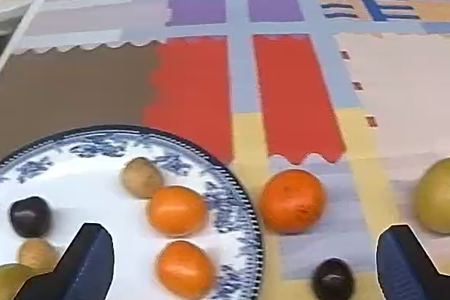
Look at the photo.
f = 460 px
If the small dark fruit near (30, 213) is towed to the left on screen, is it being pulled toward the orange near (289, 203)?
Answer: no
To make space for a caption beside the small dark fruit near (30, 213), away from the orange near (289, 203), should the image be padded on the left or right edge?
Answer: left
